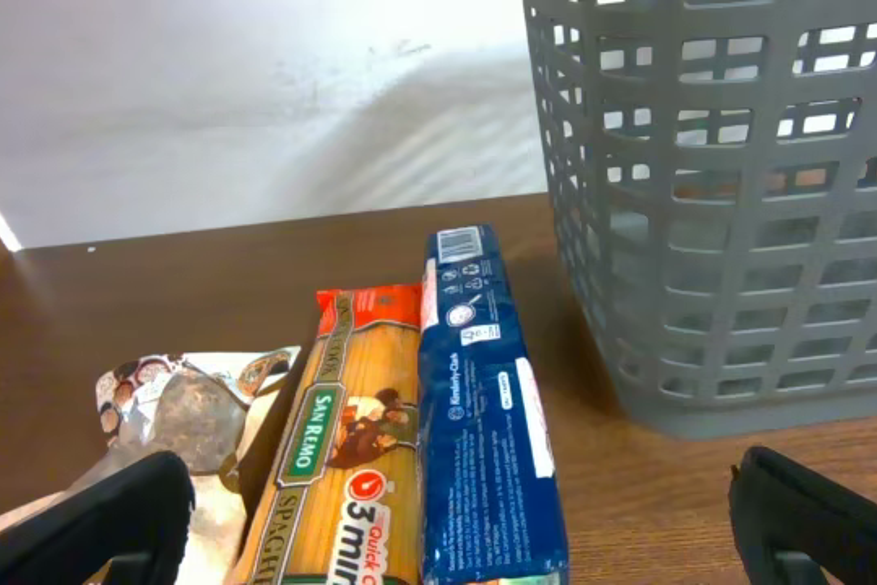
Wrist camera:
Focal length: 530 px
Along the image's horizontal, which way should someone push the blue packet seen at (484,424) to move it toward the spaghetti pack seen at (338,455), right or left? Left
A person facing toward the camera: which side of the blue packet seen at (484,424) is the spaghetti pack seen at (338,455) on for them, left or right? Right
